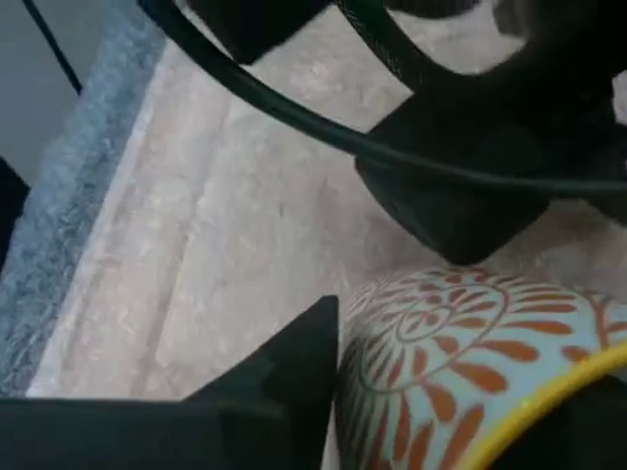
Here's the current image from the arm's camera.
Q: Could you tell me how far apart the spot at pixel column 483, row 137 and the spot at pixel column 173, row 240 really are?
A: 16.1 centimeters
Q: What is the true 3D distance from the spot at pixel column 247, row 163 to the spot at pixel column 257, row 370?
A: 17.9 centimeters
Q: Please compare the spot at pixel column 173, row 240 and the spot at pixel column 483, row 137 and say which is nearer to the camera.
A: the spot at pixel column 483, row 137
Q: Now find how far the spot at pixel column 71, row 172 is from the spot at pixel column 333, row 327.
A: 21.3 centimeters
